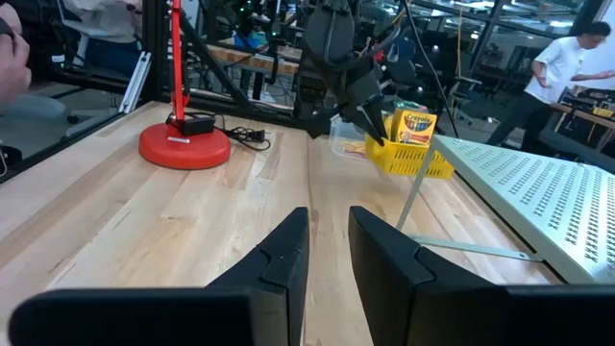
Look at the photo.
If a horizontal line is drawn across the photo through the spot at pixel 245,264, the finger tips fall above it.
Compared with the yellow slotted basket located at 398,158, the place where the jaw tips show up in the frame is lower.
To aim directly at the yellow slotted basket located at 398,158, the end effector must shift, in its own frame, down.
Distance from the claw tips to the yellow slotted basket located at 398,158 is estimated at 0.434 m.
